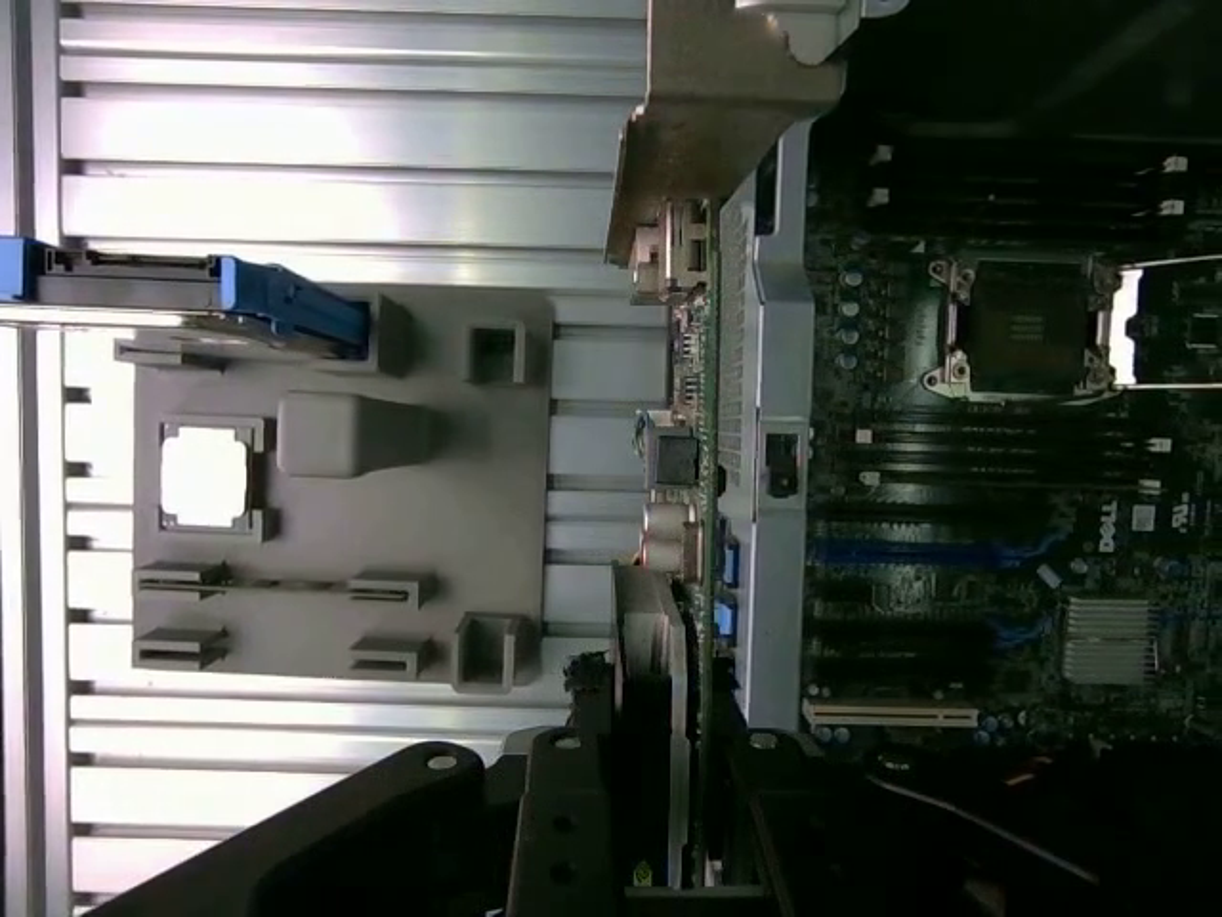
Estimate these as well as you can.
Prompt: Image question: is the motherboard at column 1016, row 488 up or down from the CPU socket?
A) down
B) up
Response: A)

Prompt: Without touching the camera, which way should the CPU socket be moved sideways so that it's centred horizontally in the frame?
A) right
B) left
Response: B)

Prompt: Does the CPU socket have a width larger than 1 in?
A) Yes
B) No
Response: A)

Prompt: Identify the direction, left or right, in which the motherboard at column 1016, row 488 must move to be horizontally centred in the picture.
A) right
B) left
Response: B)

